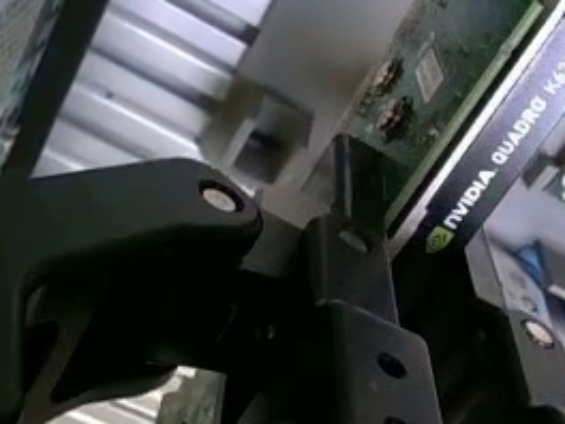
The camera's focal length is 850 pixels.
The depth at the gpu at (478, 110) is 12cm.
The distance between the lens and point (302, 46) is 38cm.
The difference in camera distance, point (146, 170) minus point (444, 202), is -2cm.
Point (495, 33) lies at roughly 13cm from the camera.
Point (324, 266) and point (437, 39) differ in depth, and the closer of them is point (324, 266).
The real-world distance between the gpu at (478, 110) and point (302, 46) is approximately 26cm.
